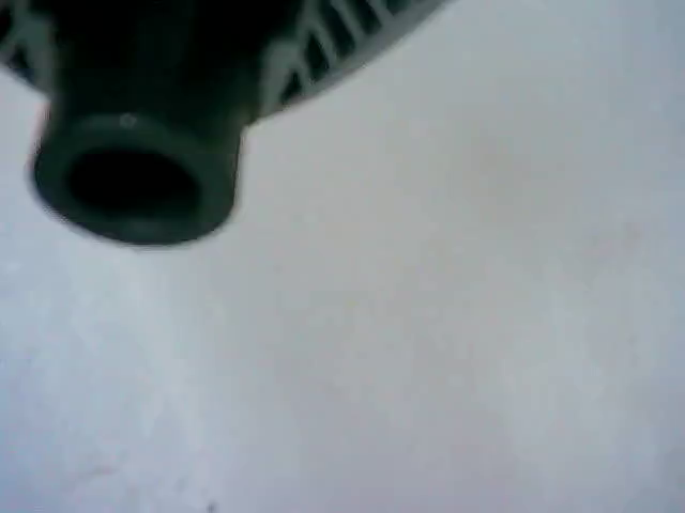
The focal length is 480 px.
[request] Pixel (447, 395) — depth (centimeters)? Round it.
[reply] 21 centimeters
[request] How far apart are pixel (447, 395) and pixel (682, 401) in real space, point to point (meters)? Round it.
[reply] 0.09 meters
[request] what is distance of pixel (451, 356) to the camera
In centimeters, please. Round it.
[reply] 21 centimeters
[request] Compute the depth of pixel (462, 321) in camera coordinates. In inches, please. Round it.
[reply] 8 inches
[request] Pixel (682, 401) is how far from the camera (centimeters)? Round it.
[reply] 19 centimeters
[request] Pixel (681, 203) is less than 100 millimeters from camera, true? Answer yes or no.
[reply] No
